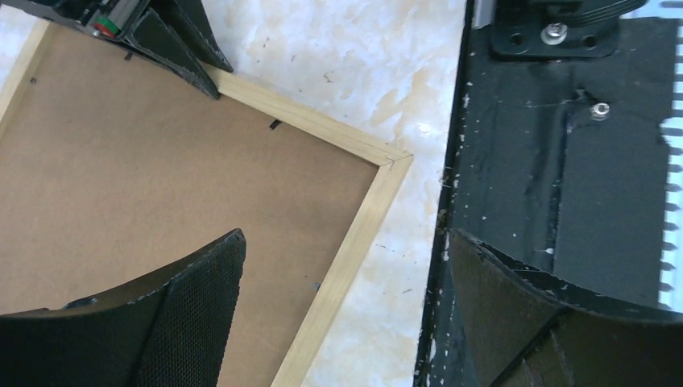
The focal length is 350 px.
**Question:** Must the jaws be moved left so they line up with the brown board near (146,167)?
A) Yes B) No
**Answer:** A

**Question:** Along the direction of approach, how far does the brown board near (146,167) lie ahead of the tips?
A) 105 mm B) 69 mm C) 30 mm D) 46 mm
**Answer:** A

